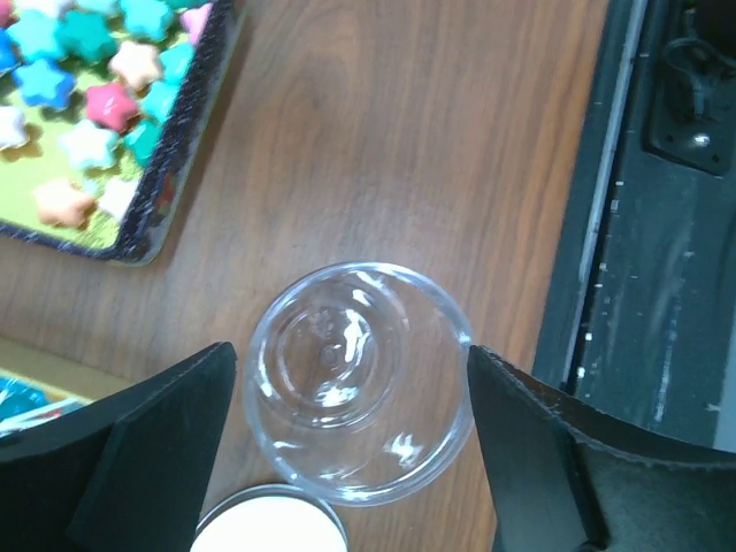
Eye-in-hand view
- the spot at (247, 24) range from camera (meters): 0.249
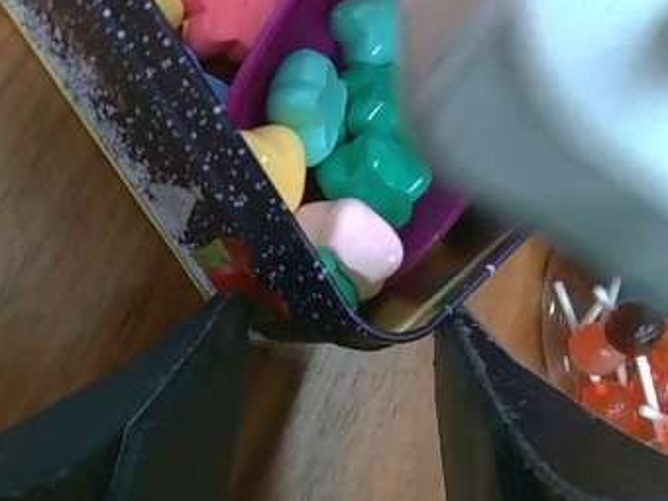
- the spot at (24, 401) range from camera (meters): 0.151
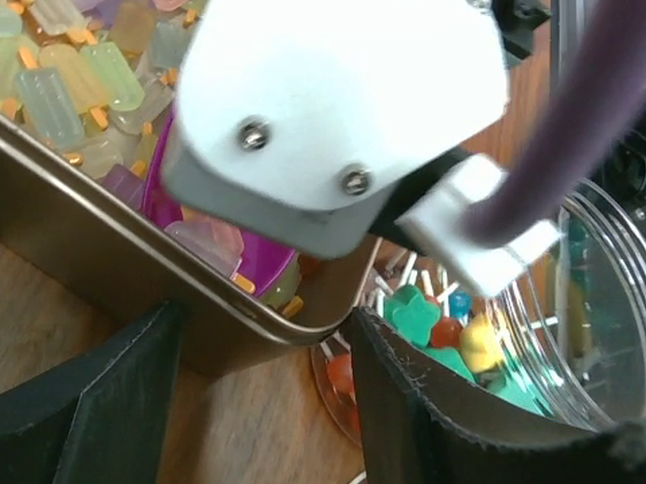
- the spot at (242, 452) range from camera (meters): 0.179
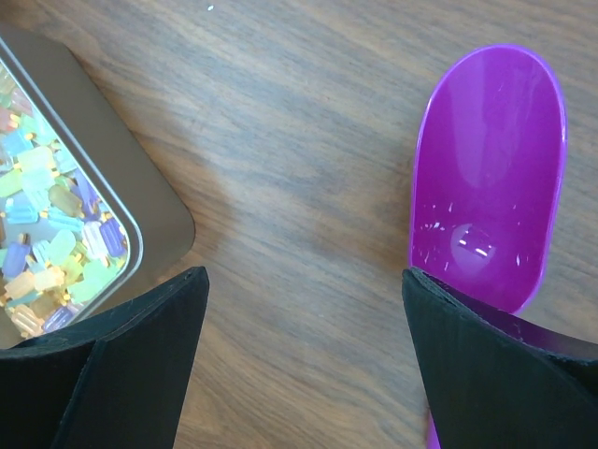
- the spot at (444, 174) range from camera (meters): 0.168
